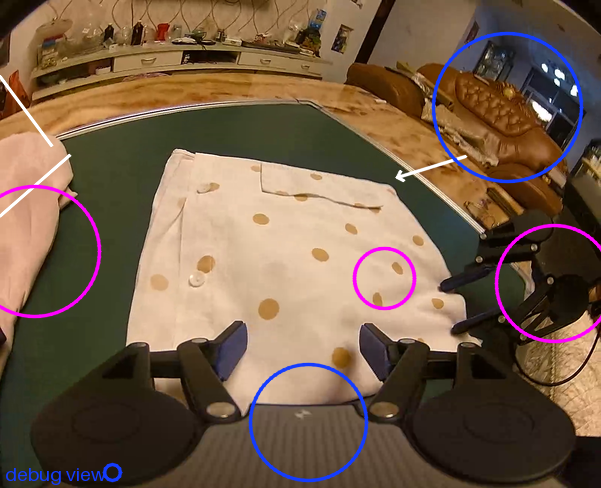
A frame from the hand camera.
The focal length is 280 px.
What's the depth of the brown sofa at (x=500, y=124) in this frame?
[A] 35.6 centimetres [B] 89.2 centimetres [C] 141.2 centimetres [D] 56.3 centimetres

C

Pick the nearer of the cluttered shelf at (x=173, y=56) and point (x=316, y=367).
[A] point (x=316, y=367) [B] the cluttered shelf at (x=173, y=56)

A

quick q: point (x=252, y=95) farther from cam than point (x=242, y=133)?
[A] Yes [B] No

A

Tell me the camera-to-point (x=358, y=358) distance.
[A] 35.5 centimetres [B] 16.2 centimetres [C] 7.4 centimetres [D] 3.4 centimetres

B

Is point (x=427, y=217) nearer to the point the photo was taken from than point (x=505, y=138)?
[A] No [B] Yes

B

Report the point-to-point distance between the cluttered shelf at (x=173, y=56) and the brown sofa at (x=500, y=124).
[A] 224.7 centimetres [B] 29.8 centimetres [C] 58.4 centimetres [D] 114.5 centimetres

A

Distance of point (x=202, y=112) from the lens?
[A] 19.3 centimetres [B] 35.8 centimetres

B

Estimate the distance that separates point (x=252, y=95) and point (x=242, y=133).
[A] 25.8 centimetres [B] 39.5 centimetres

A

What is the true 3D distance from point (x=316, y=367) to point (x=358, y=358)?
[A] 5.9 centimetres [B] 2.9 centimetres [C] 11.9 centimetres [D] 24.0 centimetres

B

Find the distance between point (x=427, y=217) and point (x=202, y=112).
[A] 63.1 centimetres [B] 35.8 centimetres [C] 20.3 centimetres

B

